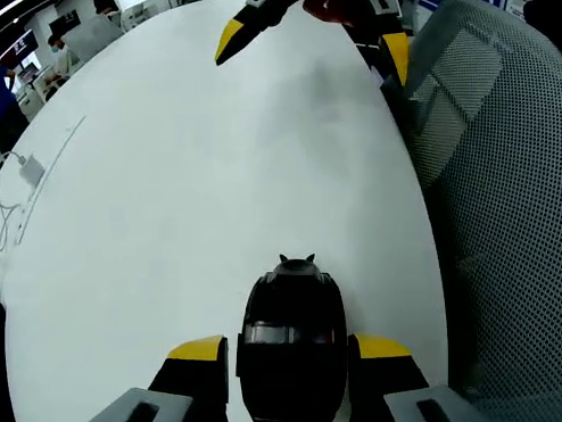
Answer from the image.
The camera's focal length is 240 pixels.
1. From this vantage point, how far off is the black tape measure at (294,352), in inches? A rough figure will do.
3 in
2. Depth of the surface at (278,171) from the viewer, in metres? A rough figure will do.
0.23 m
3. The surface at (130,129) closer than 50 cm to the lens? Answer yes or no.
yes
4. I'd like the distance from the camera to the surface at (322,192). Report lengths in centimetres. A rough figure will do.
21 cm
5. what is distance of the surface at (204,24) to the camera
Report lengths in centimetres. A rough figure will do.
59 cm
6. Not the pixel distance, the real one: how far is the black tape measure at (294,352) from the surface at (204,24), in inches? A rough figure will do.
35 in
